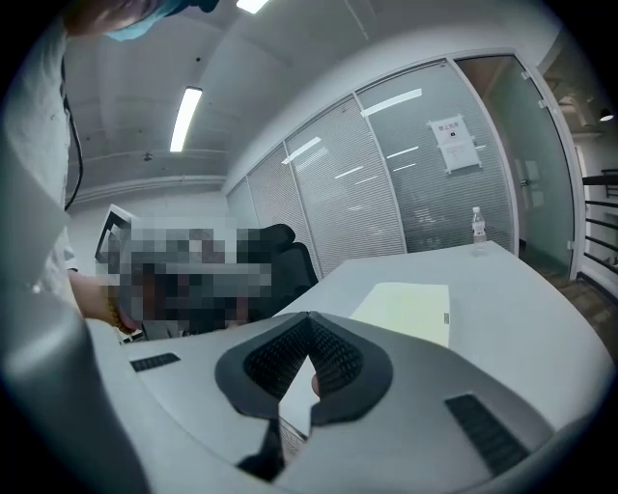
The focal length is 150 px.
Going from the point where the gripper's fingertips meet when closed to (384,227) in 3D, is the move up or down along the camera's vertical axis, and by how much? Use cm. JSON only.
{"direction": "up", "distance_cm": 22.7}

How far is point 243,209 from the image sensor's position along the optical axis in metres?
2.834

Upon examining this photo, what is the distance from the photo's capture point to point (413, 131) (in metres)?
0.955

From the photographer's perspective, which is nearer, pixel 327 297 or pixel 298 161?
pixel 327 297

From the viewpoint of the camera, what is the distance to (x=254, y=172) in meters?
2.366

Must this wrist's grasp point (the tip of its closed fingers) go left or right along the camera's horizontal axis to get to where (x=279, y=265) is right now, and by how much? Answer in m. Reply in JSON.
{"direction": "left", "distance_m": 0.168}

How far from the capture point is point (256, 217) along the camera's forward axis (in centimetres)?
260.1

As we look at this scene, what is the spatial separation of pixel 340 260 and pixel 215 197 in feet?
11.146

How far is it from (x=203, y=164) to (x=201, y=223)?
1.506 metres

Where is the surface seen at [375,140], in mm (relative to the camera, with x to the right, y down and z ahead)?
(634, -1017, 1178)

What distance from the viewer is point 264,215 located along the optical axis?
2.449 m

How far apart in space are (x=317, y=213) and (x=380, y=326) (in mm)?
1612

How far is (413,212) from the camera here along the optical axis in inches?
45.96

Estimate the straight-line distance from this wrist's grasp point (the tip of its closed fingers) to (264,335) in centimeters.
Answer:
3.9

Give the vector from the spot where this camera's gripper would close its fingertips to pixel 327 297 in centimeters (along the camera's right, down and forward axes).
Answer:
(8.6, 18.2, 51.9)

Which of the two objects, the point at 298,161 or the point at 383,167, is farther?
the point at 298,161

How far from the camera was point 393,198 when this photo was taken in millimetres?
1234

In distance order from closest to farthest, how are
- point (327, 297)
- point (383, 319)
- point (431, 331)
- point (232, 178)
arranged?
point (431, 331) → point (383, 319) → point (327, 297) → point (232, 178)

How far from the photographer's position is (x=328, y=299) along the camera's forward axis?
0.608m

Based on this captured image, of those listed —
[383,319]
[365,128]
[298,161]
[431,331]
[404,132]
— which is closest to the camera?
[431,331]

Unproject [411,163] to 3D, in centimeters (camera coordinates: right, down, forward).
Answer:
(91.6, -73.2, 106.2)

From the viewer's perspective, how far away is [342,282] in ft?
2.454

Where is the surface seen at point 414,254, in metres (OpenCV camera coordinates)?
(0.660, 0.060, 0.808)

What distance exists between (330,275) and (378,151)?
124.6 centimetres

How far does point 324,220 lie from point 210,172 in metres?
3.308

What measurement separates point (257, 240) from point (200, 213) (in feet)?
10.546

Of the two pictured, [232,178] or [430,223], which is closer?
[430,223]
